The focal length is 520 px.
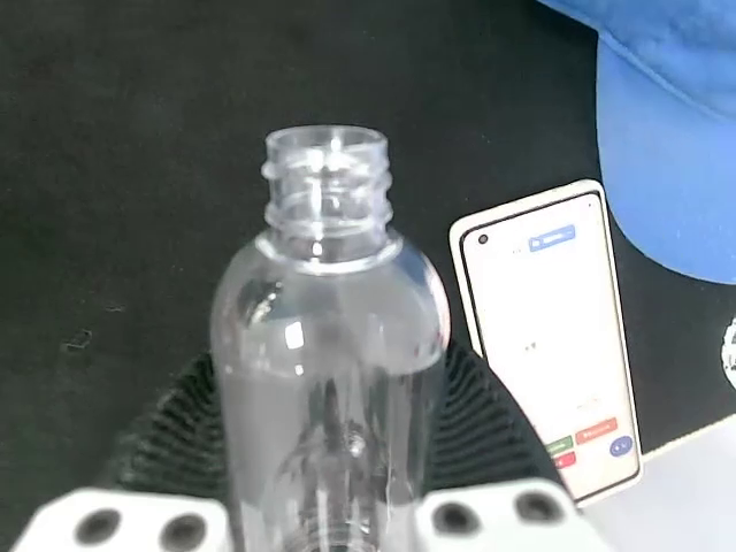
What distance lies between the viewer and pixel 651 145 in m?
0.226

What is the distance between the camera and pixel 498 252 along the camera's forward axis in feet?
0.756

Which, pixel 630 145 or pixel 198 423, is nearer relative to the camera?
pixel 198 423

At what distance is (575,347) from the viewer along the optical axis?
24.8cm

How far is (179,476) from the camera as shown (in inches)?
3.42

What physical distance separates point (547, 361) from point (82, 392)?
0.663 ft

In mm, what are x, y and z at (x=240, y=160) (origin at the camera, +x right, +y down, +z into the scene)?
(-47, -43, 204)

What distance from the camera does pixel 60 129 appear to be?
0.190m

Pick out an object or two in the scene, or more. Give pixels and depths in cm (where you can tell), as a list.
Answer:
- phone (541, 334): 24.3 cm
- clear held bottle (328, 299)

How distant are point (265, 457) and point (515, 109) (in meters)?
0.181

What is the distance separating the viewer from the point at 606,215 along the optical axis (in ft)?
0.785

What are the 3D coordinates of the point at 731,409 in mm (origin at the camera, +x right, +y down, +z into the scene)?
(198, 75, 279)

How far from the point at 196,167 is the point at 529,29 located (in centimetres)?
14.7

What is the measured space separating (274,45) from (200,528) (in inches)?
6.85

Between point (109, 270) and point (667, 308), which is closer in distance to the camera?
point (109, 270)

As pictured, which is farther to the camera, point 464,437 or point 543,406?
point 543,406

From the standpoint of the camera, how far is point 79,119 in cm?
19.0

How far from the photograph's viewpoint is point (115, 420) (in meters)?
0.212
